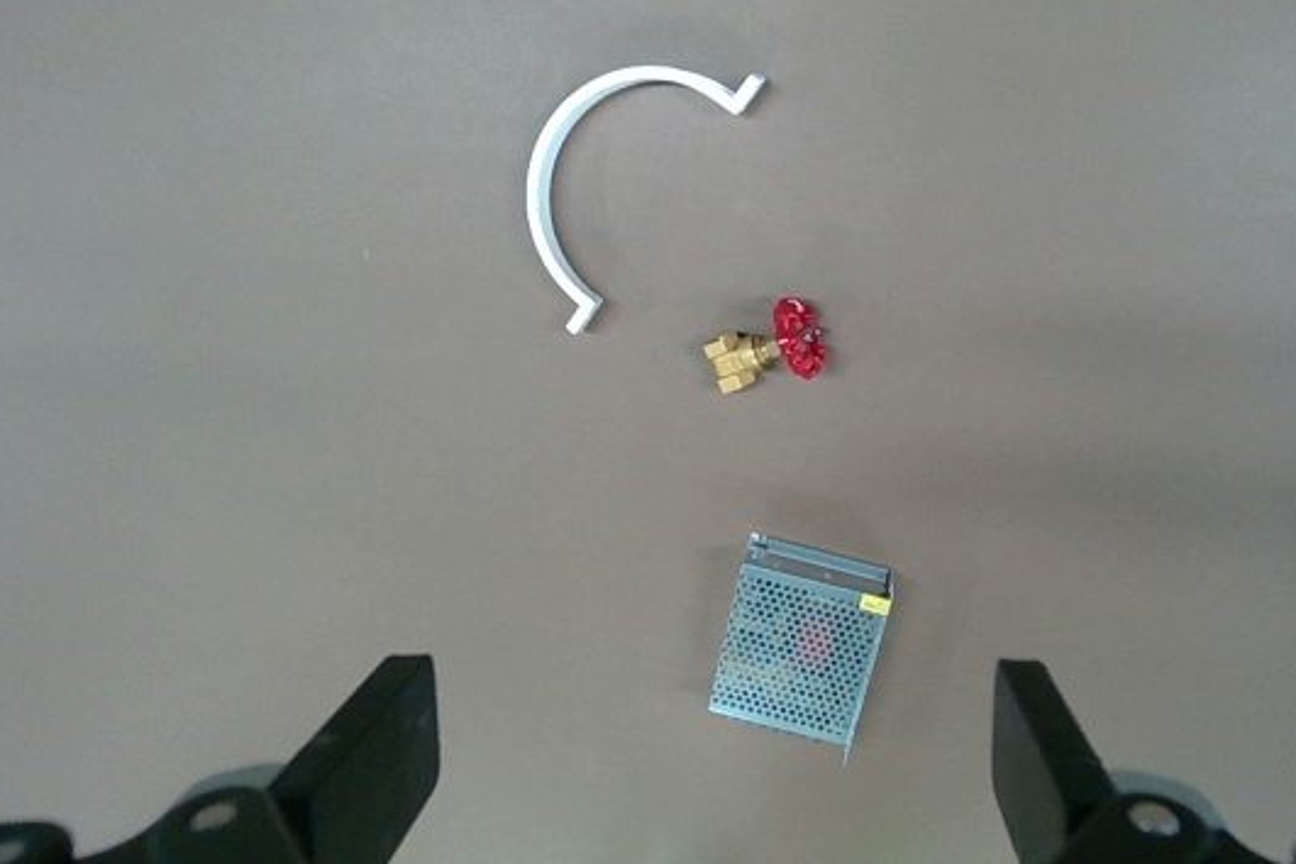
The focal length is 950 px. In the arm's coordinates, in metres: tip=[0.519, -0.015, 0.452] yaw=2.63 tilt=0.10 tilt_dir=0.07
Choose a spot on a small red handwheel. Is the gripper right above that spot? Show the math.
Small red handwheel: at (796, 320)
Going straight down, the gripper lands at: (818, 354)
Gap right in the picture: about -0.012 m
Gap up in the picture: about 0.022 m
Picture right, in the arm's axes = (cos(yaw), sin(yaw)) = (cos(2.63), sin(2.63)) = (-0.872, 0.490)
Picture up, in the arm's axes = (-sin(yaw), cos(yaw)) = (-0.490, -0.872)
Move = gap right * picture right + gap up * picture up = -0.012 * (-0.872, 0.490) + 0.022 * (-0.490, -0.872) = (0.000, -0.025) m
Goal = tip + move = (0.519, -0.015) + (0.000, -0.025) = (0.519, -0.040) m
Distance to move = sqrt(0.000^2 + (-0.025)^2) = 0.025 m
Lined up (within 0.02 m)? 0.025 >= 0.02, so no
